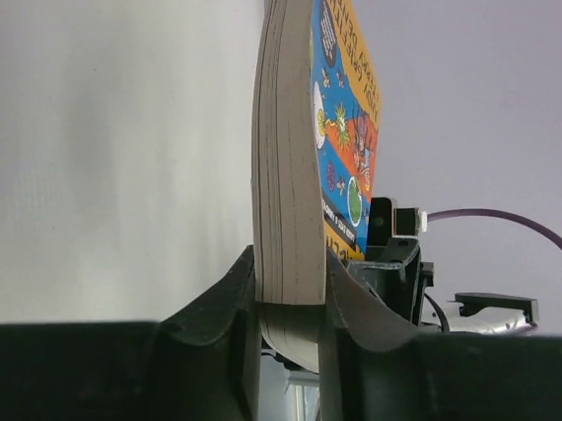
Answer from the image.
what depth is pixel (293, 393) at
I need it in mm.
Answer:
approximately 944 millimetres
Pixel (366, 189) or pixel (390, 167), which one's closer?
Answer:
pixel (366, 189)
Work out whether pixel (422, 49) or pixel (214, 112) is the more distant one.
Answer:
pixel (422, 49)
